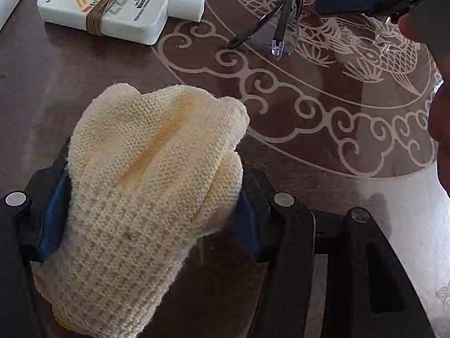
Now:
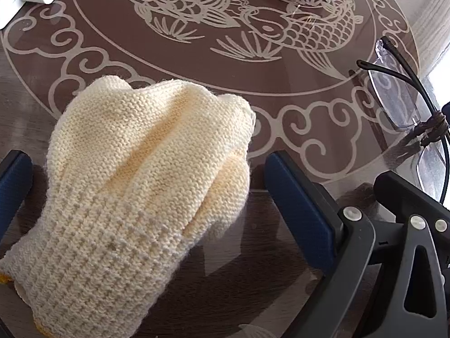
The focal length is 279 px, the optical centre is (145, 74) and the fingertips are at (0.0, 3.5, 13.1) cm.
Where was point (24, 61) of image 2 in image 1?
[196, 80]
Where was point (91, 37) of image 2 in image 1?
[253, 59]
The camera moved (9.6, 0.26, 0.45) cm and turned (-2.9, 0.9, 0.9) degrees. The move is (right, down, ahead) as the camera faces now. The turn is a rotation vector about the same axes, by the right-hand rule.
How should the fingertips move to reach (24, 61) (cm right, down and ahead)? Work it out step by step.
In image 1: (196, 80)
Lens distortion: small
Corrected for the turn = (196, 80) rotated by (2.9, -0.9, -0.9) degrees = (191, 65)
Disparity in x = 191 - 24 = 167 px
Pixels from centre = 191 - 145 = 46 px
Depth = (focal length * move right - pixels from centre * move ahead) / disparity = (279 * 9.6 - 46 * 0.45) / 167 = (2678.4 - 20.7) / 167 = 2657.7 / 167 = 15.9 cm
Right of the camera ≈ -7.4 cm
Down from the camera ≈ -0.8 cm
Offset = (right, down, depth) - fingertips = (-7.4, -0.8, 15.9) - (0.0, 3.5, 13.1) = (-7.4, -4.3, 2.8) cm
Between the fingers? no
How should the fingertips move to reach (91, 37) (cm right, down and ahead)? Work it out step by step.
In image 1: (253, 59)
Lens distortion: small
Corrected for the turn = (253, 59) rotated by (2.9, -0.9, -0.9) degrees = (248, 43)
Disparity in x = 248 - 91 = 157 px
Pixels from centre = 248 - 145 = 103 px
Depth = (focal length * move right - pixels from centre * move ahead) / disparity = (279 * 9.6 - 103 * 0.45) / 157 = (2678.4 - 46.35) / 157 = 2632.05 / 157 = 16.8 cm
Right of the camera = (x - centre x) * depth / focal length = (91 - 145) * 16.8 / 279 = -3.3 cm
Down from the camera = (y - centre y) * depth / focal length = (37 - 74) * 16.8 / 279 = -2.2 cm
Offset = (right, down, depth) - fingertips = (-3.3, -2.2, 16.8) - (0.0, 3.5, 13.1) = (-3.3, -5.7, 3.7) cm
Between the fingers? no
